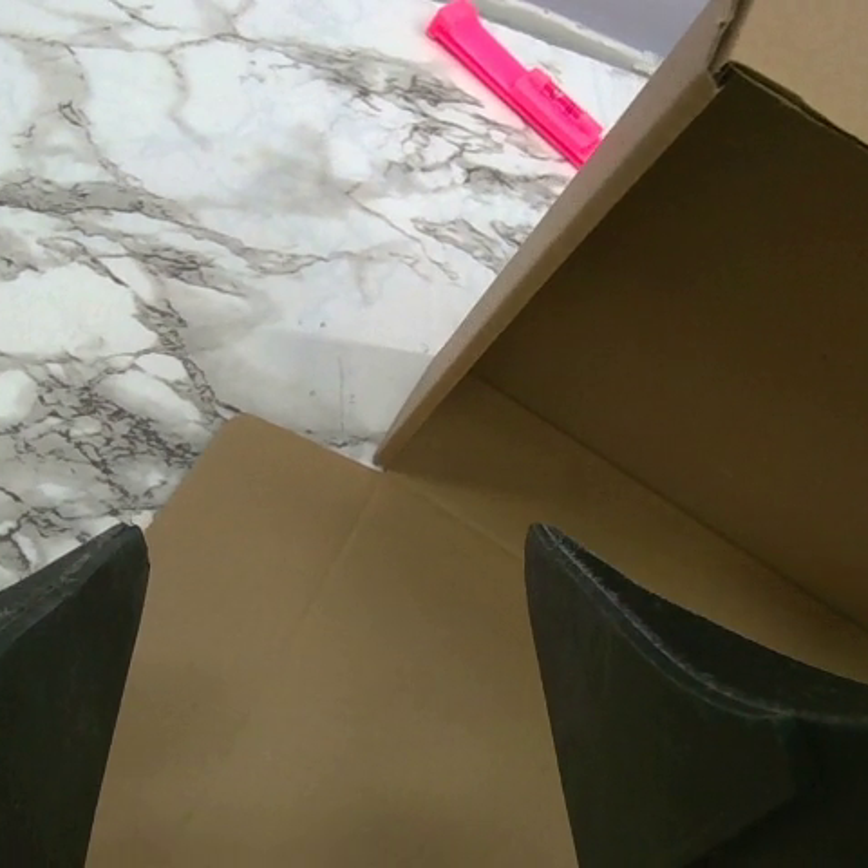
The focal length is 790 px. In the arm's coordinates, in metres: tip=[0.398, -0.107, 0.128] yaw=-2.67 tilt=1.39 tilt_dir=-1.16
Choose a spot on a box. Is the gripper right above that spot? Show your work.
Box: pixel (776, 378)
Spot straight below the gripper: (220, 670)
Offset right in the image ≈ 0.148 m
Offset up in the image ≈ 0.079 m
Image right, in the arm's axes = (cos(yaw), sin(yaw)) = (cos(-2.67), sin(-2.67)) = (-0.891, -0.454)
Image up, in the arm's axes = (-sin(yaw), cos(yaw)) = (0.454, -0.891)
Move = offset right × image right + offset up × image up = 0.148 × (-0.891, -0.454) + 0.079 × (0.454, -0.891) = (-0.096, -0.138) m
Goal = tip + move = (0.398, -0.107) + (-0.096, -0.138) = (0.302, -0.245) m
Distance to move = √((-0.096)² + (-0.138)²) = 0.168 m
Lined up (within 0.02 m)? 0.168 ≥ 0.02, so no
